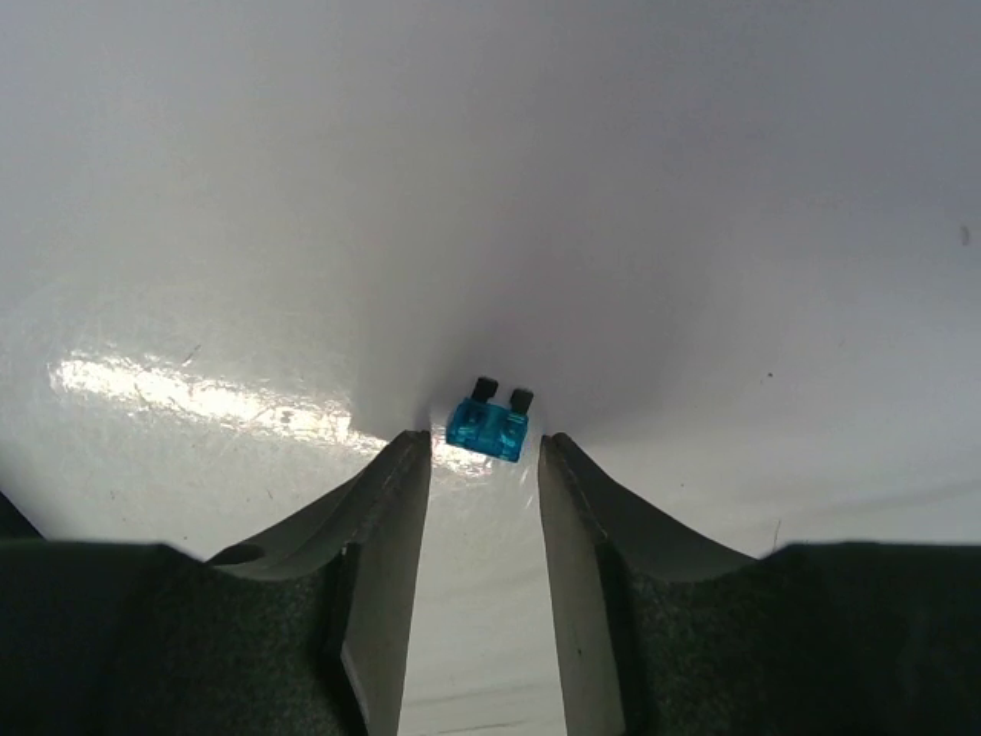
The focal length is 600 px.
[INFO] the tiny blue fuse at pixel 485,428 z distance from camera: 14 cm
